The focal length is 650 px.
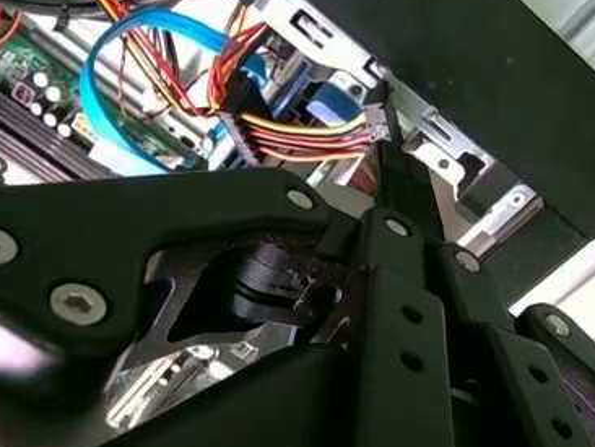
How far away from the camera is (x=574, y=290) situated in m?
0.395

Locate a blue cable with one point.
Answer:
(90, 85)

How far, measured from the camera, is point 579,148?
0.583 ft

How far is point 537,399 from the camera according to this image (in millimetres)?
84

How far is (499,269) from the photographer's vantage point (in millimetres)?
199

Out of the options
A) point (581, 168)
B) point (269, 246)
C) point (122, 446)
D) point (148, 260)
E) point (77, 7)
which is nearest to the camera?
point (122, 446)

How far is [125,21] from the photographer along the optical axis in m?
0.214

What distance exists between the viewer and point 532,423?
79 mm

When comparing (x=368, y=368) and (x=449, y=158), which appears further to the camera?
(x=449, y=158)

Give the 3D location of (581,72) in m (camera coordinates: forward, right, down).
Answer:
(0.168, 0.076, -0.041)

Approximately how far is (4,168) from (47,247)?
13.96 inches

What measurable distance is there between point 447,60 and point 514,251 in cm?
6.3

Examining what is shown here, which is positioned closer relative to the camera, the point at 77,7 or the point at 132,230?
the point at 132,230

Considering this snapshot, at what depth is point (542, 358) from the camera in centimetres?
9.6

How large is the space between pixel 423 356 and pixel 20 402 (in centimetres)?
4.9

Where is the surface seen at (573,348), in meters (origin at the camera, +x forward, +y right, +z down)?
(0.111, 0.049, 0.022)

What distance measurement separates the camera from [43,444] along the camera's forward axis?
0.074 m

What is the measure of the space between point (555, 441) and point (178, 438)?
0.150 ft
